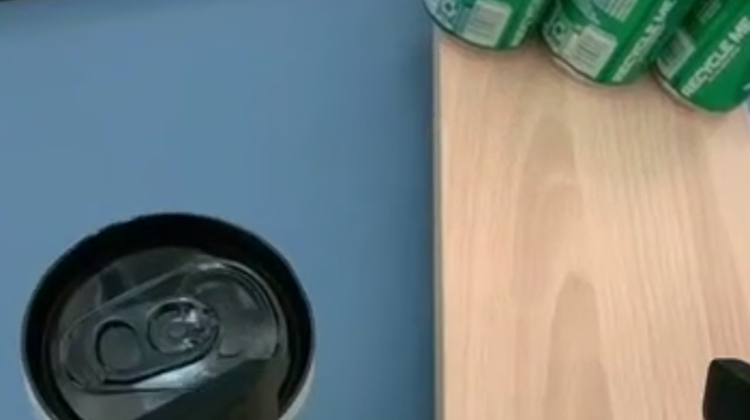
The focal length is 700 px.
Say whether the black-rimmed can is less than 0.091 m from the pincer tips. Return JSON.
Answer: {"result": true}
